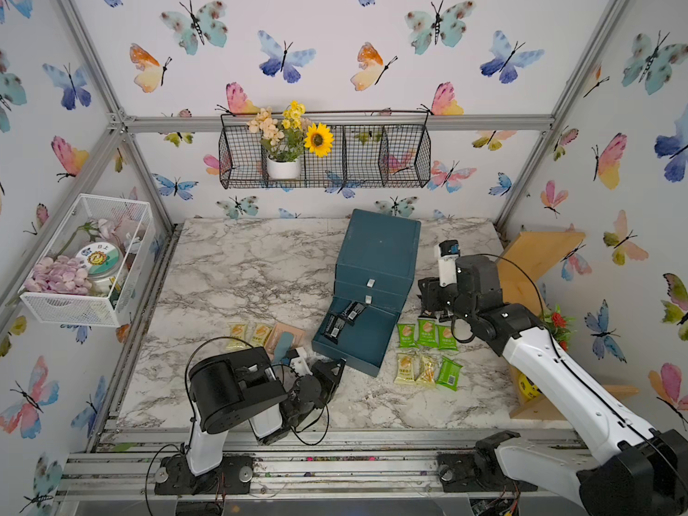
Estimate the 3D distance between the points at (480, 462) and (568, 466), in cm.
20.2
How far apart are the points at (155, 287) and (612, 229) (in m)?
1.24
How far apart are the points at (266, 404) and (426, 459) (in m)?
0.48
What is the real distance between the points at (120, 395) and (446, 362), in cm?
84.3
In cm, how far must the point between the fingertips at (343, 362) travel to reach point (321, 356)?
6.8
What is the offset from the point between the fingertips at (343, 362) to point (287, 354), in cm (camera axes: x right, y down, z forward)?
-14.0, -2.5, -2.4
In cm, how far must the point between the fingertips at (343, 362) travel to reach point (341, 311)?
15.0
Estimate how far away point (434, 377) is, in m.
0.88
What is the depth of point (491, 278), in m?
0.59
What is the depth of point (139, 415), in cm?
83.6
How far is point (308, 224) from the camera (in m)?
1.24
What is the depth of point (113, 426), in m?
0.83
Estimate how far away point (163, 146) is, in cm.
102.2
